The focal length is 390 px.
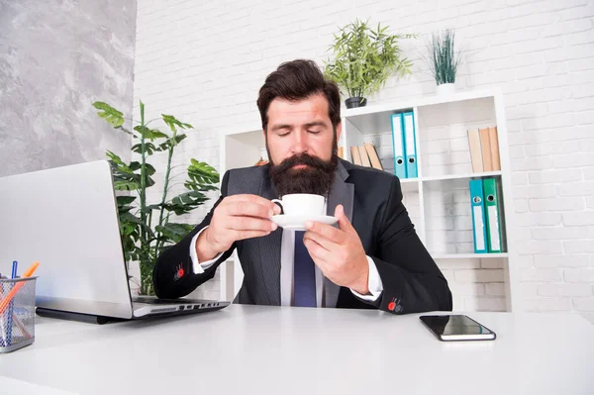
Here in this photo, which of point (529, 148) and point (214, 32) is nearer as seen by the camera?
point (529, 148)

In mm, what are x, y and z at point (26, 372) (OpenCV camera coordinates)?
(-332, 215, 480)

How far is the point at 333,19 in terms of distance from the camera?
284cm

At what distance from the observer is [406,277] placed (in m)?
0.97

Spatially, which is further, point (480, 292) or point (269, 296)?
point (480, 292)

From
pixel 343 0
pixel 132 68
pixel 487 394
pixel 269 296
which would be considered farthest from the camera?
pixel 132 68

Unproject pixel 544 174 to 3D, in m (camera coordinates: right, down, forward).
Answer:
(1.40, -0.13, 2.21)

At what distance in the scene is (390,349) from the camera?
0.56 m

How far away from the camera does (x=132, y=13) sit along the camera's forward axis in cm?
366

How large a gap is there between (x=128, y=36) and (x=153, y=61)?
35 centimetres

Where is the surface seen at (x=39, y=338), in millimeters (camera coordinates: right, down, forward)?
(-453, 247, 687)

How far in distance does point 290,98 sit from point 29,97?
215 cm

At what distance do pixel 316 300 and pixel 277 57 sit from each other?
7.50ft

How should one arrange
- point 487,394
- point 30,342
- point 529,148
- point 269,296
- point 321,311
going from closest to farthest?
point 487,394 < point 30,342 < point 321,311 < point 269,296 < point 529,148

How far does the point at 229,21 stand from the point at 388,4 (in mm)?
1338

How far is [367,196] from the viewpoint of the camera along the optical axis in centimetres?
135

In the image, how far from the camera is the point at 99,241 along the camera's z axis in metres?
0.71

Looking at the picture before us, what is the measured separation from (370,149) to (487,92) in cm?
67

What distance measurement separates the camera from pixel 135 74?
12.0 ft

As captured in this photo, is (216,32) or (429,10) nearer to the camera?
(429,10)

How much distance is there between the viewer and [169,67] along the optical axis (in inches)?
138

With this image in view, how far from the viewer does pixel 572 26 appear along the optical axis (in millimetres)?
2211

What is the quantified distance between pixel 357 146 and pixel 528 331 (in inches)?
73.5
